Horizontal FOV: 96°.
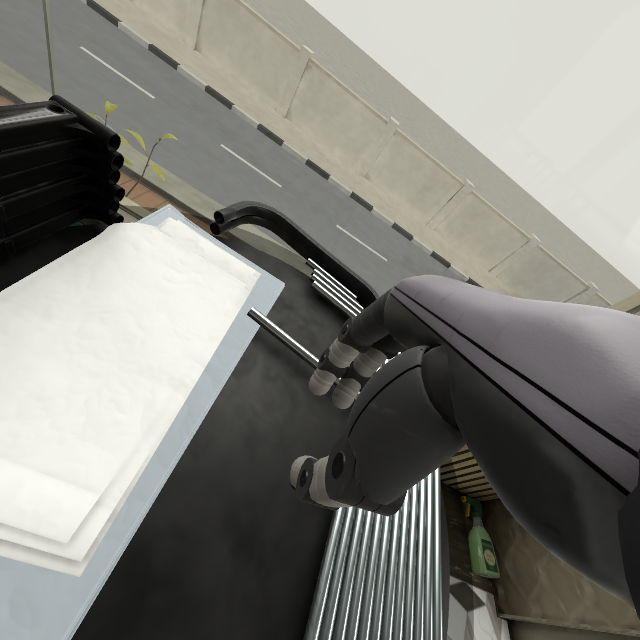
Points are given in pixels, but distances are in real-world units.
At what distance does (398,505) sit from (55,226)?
37.2 centimetres

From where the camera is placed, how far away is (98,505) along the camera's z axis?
187mm

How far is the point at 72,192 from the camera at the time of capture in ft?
0.909

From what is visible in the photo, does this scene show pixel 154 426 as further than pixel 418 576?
No

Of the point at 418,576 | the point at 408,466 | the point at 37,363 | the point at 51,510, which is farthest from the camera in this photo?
the point at 418,576

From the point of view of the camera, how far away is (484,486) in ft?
3.472

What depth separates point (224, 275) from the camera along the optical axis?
0.355 meters

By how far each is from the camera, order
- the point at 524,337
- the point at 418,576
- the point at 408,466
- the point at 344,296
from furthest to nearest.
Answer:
1. the point at 344,296
2. the point at 418,576
3. the point at 408,466
4. the point at 524,337

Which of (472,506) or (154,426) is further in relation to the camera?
(472,506)

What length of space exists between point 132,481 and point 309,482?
16.5cm

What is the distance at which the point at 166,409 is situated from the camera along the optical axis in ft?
0.801

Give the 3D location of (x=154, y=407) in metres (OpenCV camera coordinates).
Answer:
(-0.137, 0.073, 0.239)

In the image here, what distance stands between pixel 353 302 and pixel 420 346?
1.243 feet

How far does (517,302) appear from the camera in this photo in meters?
0.067

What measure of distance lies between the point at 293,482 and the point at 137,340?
0.206 meters

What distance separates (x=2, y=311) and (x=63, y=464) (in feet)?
0.422

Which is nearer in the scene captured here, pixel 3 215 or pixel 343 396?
pixel 343 396

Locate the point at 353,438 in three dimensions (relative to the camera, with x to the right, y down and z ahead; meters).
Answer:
(0.010, 0.036, 0.086)

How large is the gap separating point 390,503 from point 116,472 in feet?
0.668

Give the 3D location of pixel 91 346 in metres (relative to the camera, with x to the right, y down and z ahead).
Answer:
(-0.190, 0.022, 0.240)

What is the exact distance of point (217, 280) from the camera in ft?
1.138

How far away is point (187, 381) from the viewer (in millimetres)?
266

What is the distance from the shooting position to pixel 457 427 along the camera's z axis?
0.237ft
